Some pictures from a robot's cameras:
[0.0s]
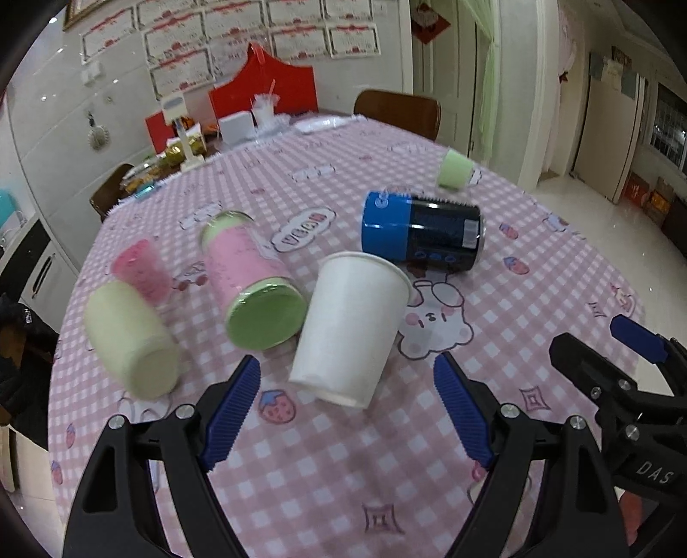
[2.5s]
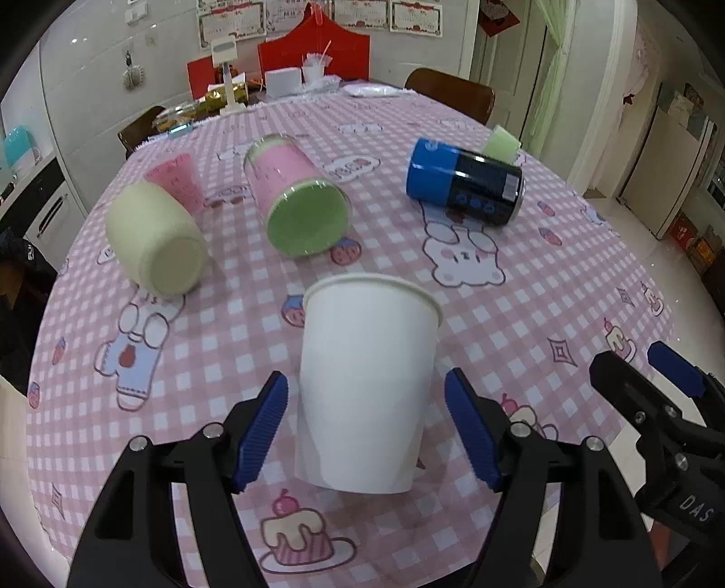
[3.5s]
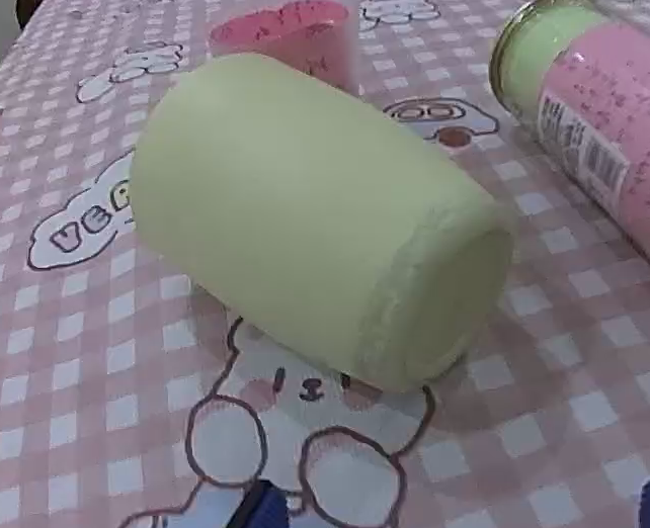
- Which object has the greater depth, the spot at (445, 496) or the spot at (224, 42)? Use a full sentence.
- Between the spot at (445, 496) and the spot at (224, 42), the greater distance from the camera belongs to the spot at (224, 42).
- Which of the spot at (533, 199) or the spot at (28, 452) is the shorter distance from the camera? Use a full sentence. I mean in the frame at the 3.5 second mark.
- The nearer to the camera, of the spot at (533, 199) and the spot at (28, 452), is the spot at (28, 452).
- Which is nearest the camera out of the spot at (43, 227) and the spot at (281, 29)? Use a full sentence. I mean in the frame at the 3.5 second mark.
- Of the spot at (281, 29) and the spot at (43, 227), the one nearer the lens is the spot at (281, 29).
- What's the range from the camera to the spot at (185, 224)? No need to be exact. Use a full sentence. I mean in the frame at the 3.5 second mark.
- The z-distance from the camera to the spot at (185, 224) is 178 mm.
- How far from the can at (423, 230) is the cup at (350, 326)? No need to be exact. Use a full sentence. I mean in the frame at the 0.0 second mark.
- The distance separating the cup at (350, 326) and the can at (423, 230) is roughly 114 mm.
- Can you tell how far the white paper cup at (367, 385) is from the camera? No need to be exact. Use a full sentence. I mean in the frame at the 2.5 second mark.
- The white paper cup at (367, 385) appears at a camera distance of 103 mm.
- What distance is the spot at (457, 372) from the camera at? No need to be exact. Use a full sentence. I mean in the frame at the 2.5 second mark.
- The depth of the spot at (457, 372) is 108 mm.
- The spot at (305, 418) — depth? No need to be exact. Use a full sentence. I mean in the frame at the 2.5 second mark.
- The spot at (305, 418) appears at a camera distance of 108 mm.
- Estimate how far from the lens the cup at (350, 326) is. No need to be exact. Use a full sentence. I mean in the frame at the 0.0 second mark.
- The cup at (350, 326) sits 152 mm from the camera.
